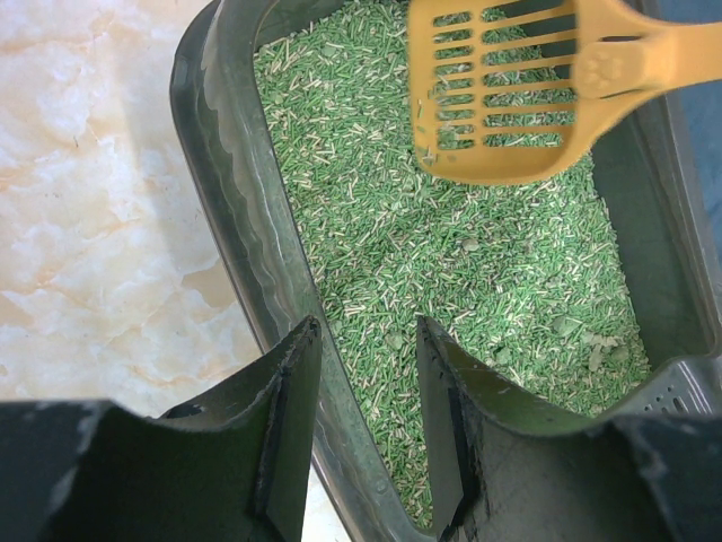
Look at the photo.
Measured from the camera, the scoop at x=508, y=92 is 0.278 m away.
In this image, the depth of the surface at x=392, y=32 is roughly 0.262 m.
Along the camera's viewing axis, the surface at x=442, y=372 is 0.099 m out.
Comparing the surface at x=28, y=218 and the surface at x=608, y=254, the smaller distance from the camera belongs to the surface at x=28, y=218.
The estimated distance from the scoop at x=508, y=92 to the surface at x=28, y=218 is 0.291 m.
The surface at x=551, y=140 is at a depth of 0.278 m.
